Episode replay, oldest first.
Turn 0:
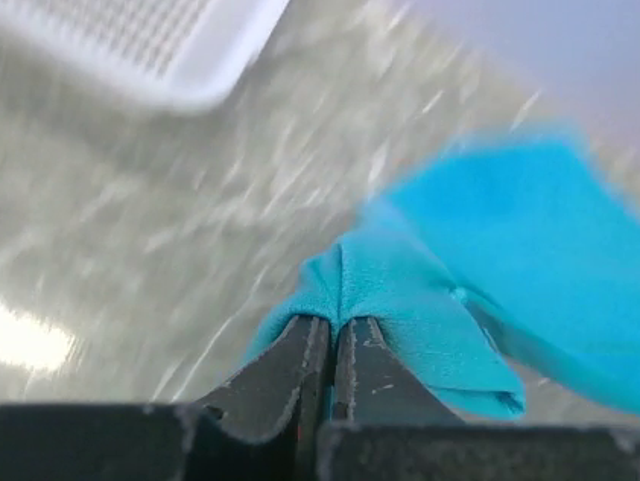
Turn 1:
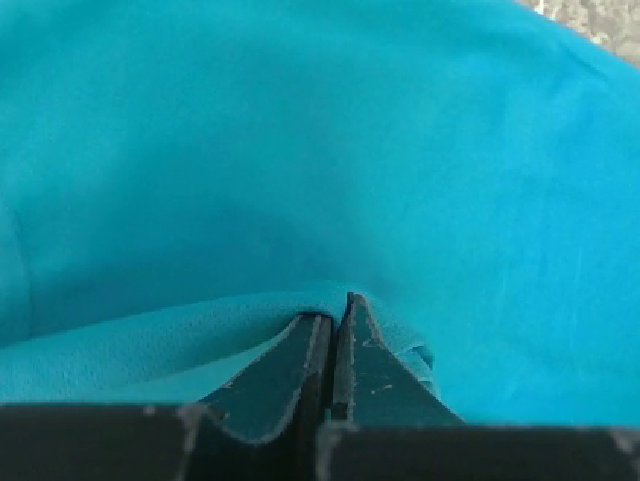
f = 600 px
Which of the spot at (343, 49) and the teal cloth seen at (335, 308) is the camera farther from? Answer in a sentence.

Measured from the camera, the farther of the spot at (343, 49) and the teal cloth seen at (335, 308) is the spot at (343, 49).

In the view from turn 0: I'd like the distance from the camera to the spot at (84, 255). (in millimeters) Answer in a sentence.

From where the picture was taken, the spot at (84, 255) is about 413 millimeters away.

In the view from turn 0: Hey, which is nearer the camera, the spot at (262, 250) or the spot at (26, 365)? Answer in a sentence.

Looking at the spot at (262, 250) and the spot at (26, 365), the camera sits closer to the spot at (26, 365).

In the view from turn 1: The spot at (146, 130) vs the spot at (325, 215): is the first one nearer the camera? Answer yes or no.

yes

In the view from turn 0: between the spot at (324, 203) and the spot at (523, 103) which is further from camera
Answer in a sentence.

Between the spot at (523, 103) and the spot at (324, 203), the one that lies farther from the camera is the spot at (523, 103).

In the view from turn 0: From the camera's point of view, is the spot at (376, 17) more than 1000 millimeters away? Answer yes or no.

no

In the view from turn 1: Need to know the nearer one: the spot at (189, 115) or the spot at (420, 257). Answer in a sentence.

Depth-wise, of the spot at (189, 115) and the spot at (420, 257), the nearer is the spot at (189, 115).

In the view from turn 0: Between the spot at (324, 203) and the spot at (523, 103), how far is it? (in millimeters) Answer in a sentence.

The real-world distance between the spot at (523, 103) and the spot at (324, 203) is approximately 294 millimeters.

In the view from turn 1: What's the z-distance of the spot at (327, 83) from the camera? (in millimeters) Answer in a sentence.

The distance between the camera and the spot at (327, 83) comes out to 249 millimeters.

